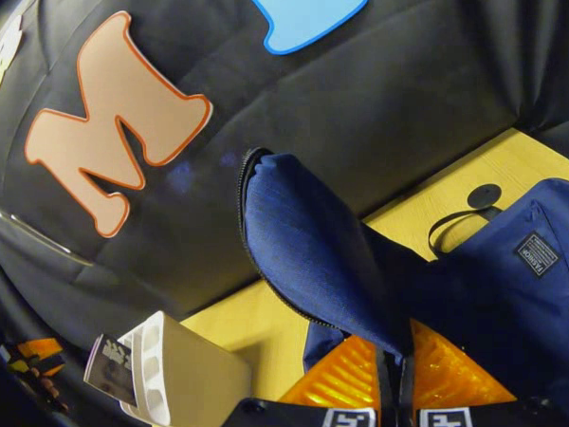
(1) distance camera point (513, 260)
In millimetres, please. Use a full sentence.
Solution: From where the picture was taken, point (513, 260) is about 213 millimetres away.
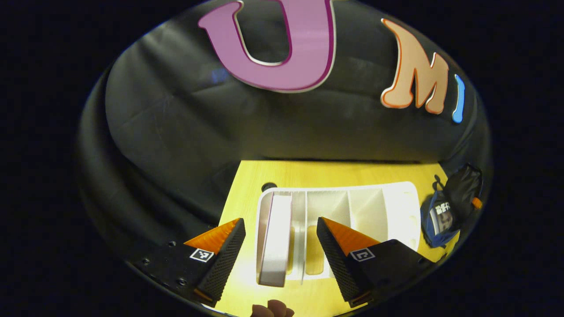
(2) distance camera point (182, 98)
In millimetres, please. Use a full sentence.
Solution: From where the picture was taken, point (182, 98) is about 272 millimetres away.
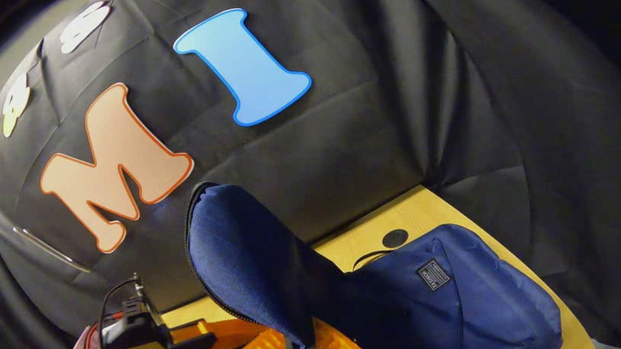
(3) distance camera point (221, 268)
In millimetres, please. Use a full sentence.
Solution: From where the picture was taken, point (221, 268) is about 105 millimetres away.
